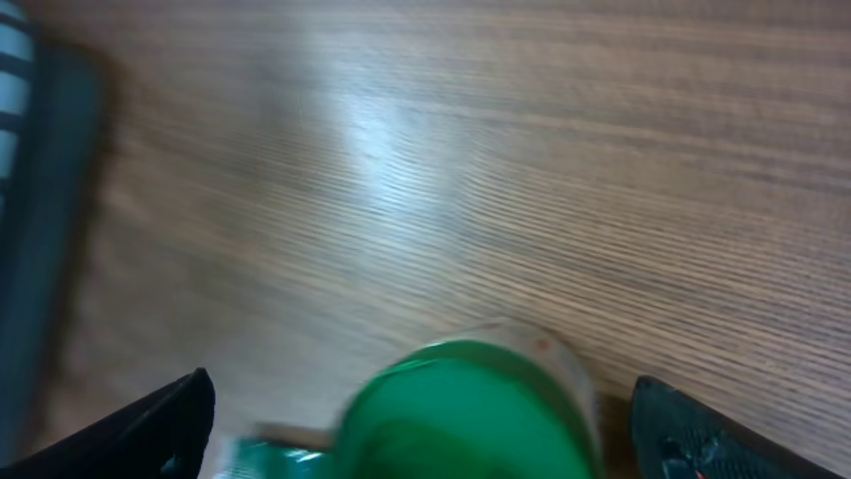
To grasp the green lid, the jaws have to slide right.
